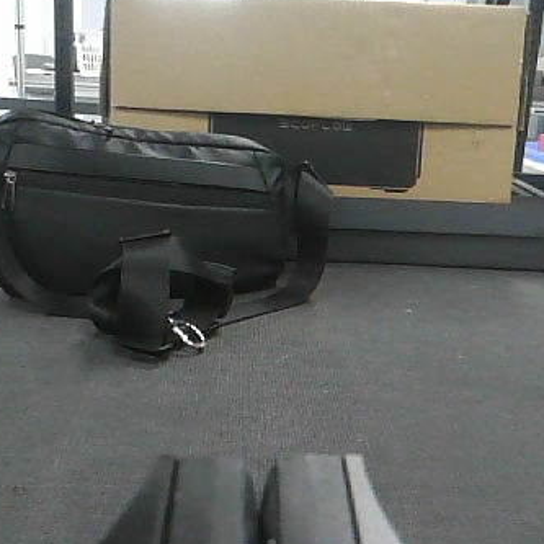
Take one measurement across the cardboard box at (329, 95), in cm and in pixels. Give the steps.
Actual span ≈ 45.2 cm
Edge pixels: (103, 85), (517, 105)
Span in the image = √((517 − 103)² + (105 − 85)²) = 414 px
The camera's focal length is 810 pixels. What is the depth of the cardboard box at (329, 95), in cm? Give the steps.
Distance from the camera = focal length × actual span ÷ span in the image = 810 × 45.2 ÷ 414 = 88.4 cm
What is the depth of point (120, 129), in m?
0.765
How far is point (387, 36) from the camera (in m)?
0.864
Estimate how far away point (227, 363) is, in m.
0.613
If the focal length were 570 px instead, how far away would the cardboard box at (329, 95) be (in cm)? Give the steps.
Distance from the camera = focal length × actual span ÷ span in the image = 570 × 45.2 ÷ 414 = 62.2 cm
